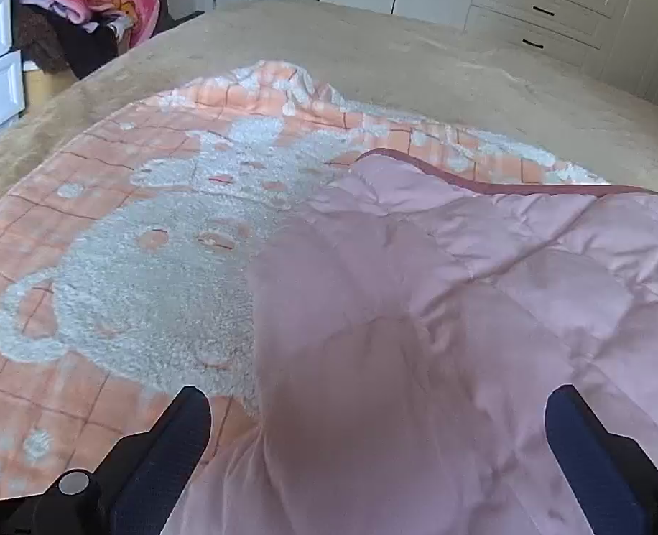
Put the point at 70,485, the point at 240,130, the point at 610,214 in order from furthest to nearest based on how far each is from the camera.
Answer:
the point at 240,130 → the point at 610,214 → the point at 70,485

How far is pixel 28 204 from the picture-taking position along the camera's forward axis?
1.059 feet

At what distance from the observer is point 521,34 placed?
203.5 centimetres

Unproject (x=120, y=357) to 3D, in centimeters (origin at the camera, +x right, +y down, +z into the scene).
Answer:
(-12.7, 5.3, 24.3)

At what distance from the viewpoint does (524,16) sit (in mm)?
1963

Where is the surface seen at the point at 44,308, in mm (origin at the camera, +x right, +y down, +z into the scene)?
(-195, 26, 256)

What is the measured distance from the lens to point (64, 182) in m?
0.35

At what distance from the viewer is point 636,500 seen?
56 mm

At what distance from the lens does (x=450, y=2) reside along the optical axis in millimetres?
2011

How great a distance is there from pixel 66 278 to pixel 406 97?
558mm

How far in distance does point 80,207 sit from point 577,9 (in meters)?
2.57

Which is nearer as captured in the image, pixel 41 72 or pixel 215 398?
pixel 215 398

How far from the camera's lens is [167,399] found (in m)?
0.23

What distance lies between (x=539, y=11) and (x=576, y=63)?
37.9 centimetres

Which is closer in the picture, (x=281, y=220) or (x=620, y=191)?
(x=620, y=191)

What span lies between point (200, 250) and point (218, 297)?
4.7 cm

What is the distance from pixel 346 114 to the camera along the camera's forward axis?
49.5cm

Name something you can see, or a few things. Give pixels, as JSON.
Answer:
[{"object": "bed", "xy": [445, 38]}, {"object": "pink quilt", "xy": [482, 333]}]
